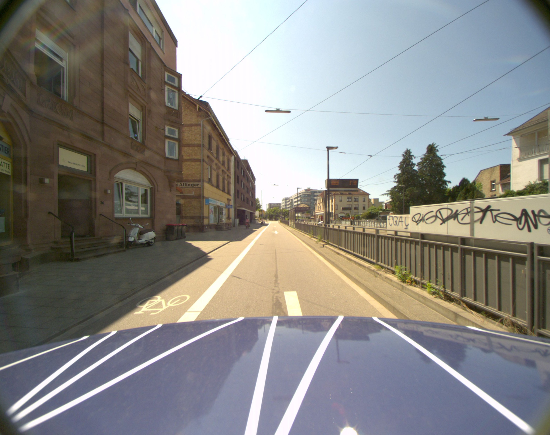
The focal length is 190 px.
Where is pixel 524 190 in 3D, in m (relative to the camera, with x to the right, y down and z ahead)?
(24.54, -2.87, 19.04)

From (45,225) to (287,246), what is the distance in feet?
31.1

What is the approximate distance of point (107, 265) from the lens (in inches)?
253

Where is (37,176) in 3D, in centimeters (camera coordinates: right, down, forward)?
(-723, -131, 584)

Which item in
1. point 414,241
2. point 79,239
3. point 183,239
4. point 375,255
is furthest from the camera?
point 183,239

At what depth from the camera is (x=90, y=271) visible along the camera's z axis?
567 centimetres

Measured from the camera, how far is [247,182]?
49869mm

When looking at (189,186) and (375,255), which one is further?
(189,186)

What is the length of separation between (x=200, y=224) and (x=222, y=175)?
32.2 ft

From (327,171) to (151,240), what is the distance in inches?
369

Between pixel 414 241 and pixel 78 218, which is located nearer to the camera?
pixel 414 241

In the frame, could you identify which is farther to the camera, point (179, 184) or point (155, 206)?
point (179, 184)

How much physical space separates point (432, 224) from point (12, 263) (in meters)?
9.16

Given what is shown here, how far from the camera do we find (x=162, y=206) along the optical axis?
12403mm

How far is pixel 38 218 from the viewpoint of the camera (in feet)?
19.3

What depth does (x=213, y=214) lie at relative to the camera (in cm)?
2279

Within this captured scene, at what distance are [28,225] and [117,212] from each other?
369 centimetres

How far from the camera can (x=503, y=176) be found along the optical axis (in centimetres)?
3903

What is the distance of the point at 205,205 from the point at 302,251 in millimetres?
14245

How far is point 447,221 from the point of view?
2.79 meters

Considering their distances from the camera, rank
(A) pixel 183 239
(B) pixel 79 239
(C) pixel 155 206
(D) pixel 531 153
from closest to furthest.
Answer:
1. (B) pixel 79 239
2. (C) pixel 155 206
3. (A) pixel 183 239
4. (D) pixel 531 153

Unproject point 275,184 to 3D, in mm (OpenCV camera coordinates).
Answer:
(-119, -7299, 40187)

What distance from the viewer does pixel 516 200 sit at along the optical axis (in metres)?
19.1
